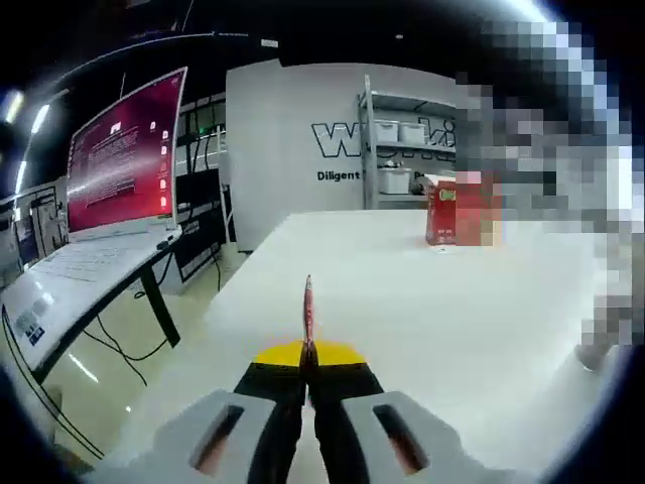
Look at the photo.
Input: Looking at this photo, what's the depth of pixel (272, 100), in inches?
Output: 83.6 inches
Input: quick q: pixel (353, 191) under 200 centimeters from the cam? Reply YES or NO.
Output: NO
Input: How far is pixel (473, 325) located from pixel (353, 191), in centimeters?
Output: 253.7 centimeters
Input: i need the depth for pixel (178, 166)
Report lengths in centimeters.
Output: 301.4 centimeters
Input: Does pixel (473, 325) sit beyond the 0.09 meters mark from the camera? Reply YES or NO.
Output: YES
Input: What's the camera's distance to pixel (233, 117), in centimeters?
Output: 216.6 centimeters
